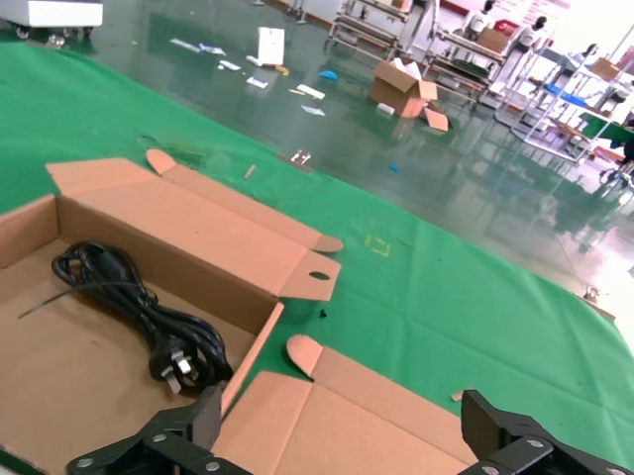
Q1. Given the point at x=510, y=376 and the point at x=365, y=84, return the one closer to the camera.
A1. the point at x=510, y=376

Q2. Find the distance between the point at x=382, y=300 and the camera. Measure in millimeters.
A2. 498 mm

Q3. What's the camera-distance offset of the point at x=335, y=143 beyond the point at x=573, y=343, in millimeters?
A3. 2601 mm

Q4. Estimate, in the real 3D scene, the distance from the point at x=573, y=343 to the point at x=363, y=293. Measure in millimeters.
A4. 340 mm

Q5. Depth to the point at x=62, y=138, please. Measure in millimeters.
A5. 529 mm

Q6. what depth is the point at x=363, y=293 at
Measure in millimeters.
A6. 494 mm

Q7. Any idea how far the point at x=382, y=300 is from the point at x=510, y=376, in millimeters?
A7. 178 mm

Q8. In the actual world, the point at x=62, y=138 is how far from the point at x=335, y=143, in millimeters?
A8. 2760 mm

